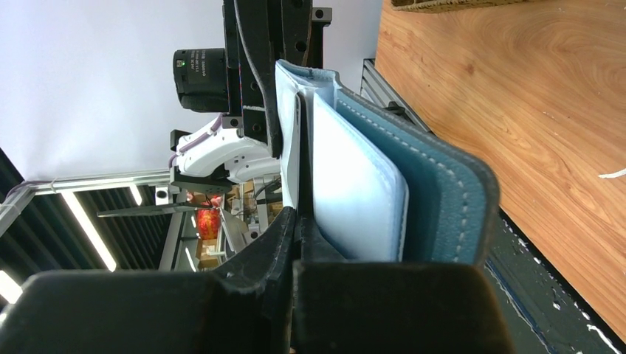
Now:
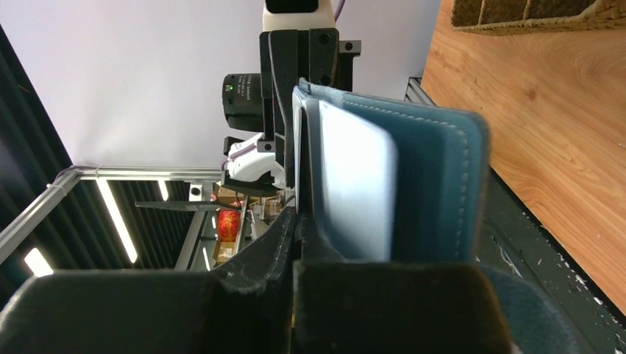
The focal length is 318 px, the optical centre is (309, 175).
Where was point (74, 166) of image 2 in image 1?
[26, 182]
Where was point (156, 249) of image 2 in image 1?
[135, 255]
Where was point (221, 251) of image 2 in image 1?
[203, 249]
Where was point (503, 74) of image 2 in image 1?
[444, 51]
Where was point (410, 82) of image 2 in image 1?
[365, 64]
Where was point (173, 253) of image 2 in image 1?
[153, 256]
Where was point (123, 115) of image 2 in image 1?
[72, 123]
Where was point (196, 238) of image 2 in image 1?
[177, 239]
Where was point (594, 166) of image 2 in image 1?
[526, 135]
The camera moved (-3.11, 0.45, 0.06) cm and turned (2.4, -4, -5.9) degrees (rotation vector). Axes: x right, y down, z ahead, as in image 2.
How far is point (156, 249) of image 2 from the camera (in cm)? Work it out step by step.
Match in image 1: (135, 255)
Lens distortion: small
With the camera's turn undone = (135, 255) rotated by (-2.4, 4, 5.9) degrees = (154, 249)
Parallax in x = 154 - 156 = -2 px, too small to triangulate
Estimated depth ≈ 395.2 cm
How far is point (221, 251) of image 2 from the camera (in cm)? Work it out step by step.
Match in image 1: (203, 249)
Lens distortion: small
With the camera's turn undone = (203, 249) rotated by (-2.4, 4, 5.9) degrees = (219, 251)
Parallax in x = 219 - 221 = -2 px, too small to triangulate
Estimated depth ≈ 447.5 cm
